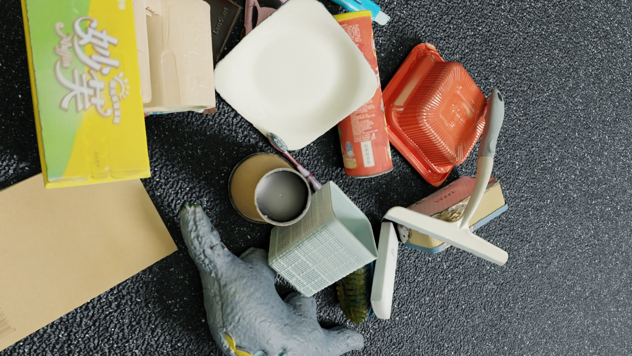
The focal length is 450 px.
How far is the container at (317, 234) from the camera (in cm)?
57.7
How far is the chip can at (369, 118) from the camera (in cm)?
61.6
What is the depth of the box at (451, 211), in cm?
71.9
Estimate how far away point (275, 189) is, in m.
0.491
